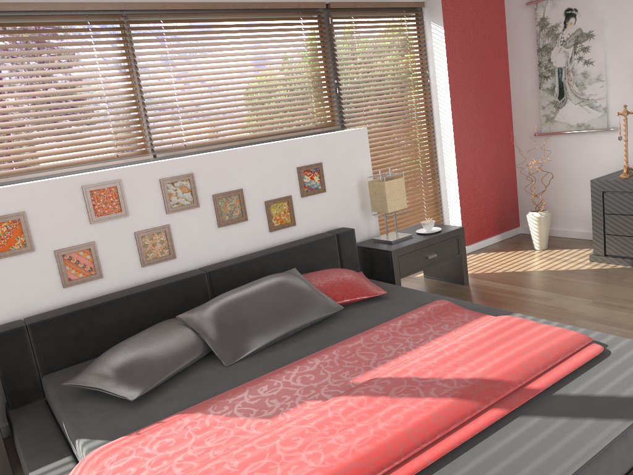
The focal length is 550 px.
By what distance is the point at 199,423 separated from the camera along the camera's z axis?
1893 millimetres

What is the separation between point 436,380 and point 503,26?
388cm

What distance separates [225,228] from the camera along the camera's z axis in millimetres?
3309

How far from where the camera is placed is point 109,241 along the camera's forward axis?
9.59 feet

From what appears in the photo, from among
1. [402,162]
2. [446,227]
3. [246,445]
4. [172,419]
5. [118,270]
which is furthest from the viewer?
[402,162]

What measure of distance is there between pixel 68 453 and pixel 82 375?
0.33 metres

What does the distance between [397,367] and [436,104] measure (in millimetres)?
3085

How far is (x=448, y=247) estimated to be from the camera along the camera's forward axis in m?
3.82

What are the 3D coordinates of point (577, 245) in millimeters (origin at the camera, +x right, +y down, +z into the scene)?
(2147, 64, 4506)

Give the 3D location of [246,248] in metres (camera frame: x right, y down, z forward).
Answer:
(-0.43, 0.07, 3.40)

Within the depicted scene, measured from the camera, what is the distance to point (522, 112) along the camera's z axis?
4.85 metres

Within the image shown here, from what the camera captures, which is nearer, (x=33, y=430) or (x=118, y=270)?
(x=33, y=430)

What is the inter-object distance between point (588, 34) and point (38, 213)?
13.3 feet

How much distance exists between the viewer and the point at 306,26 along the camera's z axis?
391 centimetres

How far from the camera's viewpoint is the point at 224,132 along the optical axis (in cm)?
356

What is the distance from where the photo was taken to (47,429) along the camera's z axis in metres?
2.33

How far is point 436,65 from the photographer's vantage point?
4497mm

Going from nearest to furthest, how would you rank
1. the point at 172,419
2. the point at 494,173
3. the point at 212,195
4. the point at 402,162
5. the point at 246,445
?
the point at 246,445, the point at 172,419, the point at 212,195, the point at 402,162, the point at 494,173

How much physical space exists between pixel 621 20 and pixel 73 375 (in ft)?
14.1

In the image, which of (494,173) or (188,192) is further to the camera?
(494,173)

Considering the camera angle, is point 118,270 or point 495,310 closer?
point 495,310

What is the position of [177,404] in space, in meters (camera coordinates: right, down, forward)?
(-0.54, 0.65, 2.12)

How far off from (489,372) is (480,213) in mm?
3104
